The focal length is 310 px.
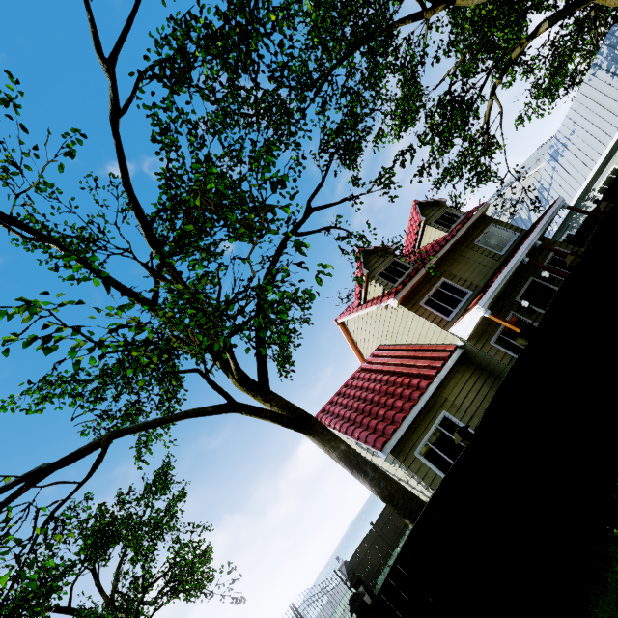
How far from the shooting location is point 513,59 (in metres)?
12.6

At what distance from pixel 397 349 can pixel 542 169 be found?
2097cm

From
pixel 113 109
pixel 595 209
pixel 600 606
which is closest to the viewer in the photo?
pixel 600 606

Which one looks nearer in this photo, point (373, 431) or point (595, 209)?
point (373, 431)

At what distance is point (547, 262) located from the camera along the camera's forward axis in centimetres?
1408

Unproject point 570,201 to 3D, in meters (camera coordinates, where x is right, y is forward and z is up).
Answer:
(18.21, 21.55, 7.51)

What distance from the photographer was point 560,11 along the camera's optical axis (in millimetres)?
10039

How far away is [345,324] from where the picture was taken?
17875 mm

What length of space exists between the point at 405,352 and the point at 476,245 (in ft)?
21.1

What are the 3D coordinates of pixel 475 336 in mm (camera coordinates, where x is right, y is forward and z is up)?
(6456, 11977, -1067)

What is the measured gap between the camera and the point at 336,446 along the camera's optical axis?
26.2 feet

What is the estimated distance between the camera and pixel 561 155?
2206 centimetres

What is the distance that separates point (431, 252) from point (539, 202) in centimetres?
593

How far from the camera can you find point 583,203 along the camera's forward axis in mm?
21406

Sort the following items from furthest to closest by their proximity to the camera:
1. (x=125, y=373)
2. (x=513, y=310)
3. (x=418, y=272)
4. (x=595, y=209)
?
(x=595, y=209) → (x=418, y=272) → (x=513, y=310) → (x=125, y=373)

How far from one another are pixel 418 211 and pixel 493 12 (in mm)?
8563

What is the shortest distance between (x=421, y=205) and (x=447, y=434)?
12220mm

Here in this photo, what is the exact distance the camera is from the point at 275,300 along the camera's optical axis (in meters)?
4.87

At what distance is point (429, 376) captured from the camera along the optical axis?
11734 mm

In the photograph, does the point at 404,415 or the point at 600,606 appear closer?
the point at 600,606

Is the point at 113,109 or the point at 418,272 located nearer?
the point at 113,109

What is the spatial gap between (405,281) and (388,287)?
750mm

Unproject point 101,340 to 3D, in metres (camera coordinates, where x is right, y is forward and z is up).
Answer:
(-3.18, 4.74, -0.48)
